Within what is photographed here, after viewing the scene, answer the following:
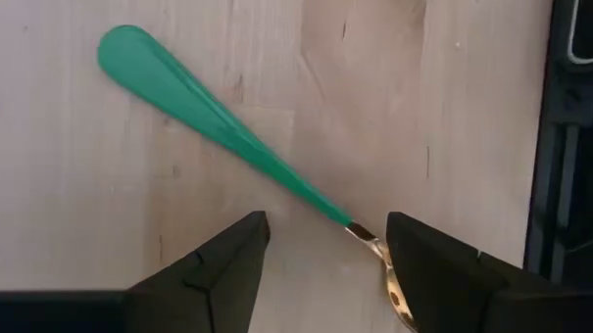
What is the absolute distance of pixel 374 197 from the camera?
11.3 cm

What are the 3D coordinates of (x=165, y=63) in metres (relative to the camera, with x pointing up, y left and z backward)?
(0.031, 0.039, -0.094)

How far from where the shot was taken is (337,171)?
109 mm

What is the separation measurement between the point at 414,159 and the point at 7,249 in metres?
0.13

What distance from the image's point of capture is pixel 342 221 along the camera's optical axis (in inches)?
4.24

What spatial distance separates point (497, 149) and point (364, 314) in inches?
3.18

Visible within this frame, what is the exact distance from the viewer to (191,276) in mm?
63

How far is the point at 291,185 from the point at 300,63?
4.0 cm

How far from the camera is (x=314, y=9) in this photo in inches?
4.10

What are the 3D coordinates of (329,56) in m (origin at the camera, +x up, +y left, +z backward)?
(0.037, -0.011, -0.106)

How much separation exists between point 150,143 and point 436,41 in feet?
0.34

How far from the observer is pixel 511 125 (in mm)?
121

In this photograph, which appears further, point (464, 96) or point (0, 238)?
point (464, 96)

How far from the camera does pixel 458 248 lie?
7.6cm

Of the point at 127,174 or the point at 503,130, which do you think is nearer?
the point at 127,174

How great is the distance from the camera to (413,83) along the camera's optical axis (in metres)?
0.11

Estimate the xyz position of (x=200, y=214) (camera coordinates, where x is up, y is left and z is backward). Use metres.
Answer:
(-0.016, 0.031, -0.102)

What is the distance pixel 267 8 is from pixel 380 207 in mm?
77

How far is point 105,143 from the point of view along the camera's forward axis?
95mm

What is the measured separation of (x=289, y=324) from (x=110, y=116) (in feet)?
0.29
